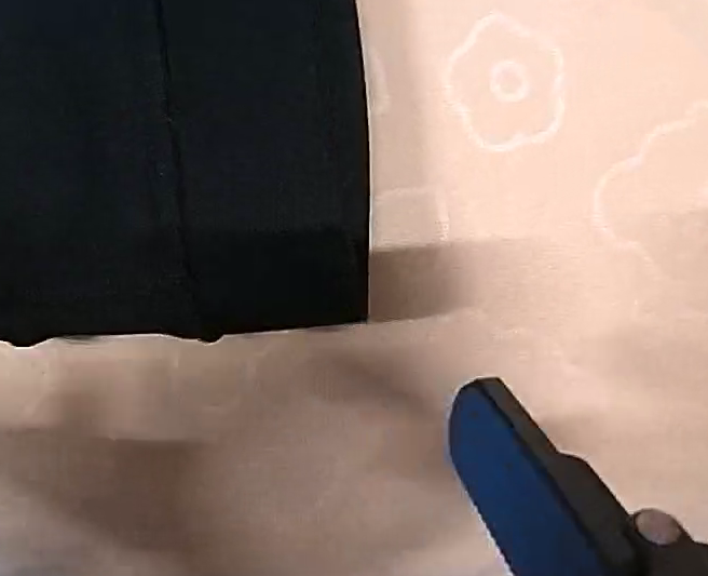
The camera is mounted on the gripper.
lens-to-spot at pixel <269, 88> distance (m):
0.173
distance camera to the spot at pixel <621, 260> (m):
0.227
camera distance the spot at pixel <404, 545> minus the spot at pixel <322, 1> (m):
0.039
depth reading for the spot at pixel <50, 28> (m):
0.169
